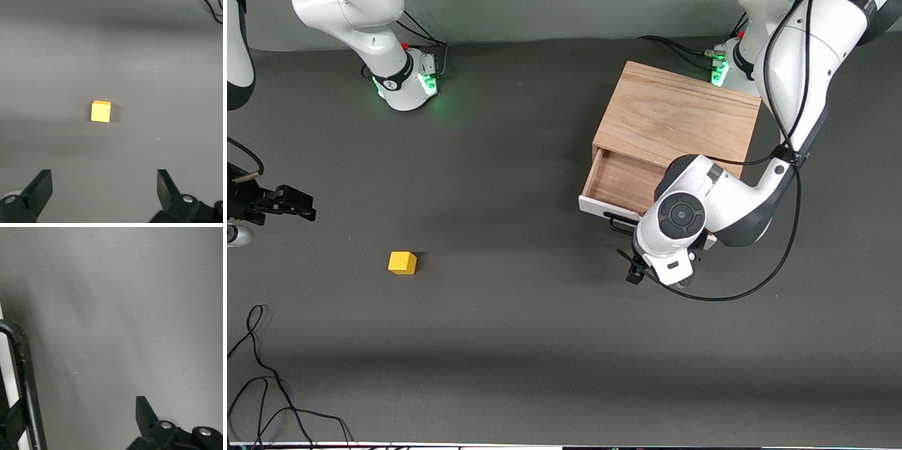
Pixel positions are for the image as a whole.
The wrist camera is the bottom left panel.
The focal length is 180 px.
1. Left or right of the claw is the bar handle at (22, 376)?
left
